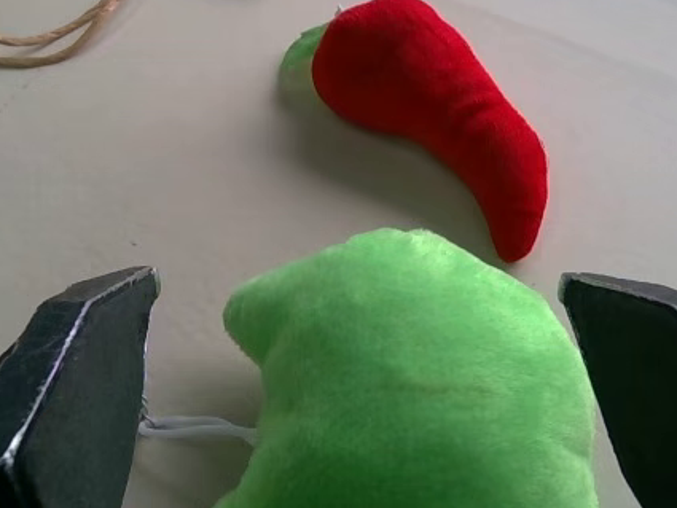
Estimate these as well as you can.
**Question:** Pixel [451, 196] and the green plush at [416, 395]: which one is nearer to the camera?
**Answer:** the green plush at [416, 395]

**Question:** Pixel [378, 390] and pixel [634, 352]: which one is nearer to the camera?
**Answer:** pixel [634, 352]

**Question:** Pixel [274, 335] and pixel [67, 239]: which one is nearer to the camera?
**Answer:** pixel [274, 335]

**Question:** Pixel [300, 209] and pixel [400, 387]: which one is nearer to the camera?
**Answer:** pixel [400, 387]

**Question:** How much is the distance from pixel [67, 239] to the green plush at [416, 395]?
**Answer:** 0.138 m

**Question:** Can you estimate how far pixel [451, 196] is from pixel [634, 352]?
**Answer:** 0.136 m

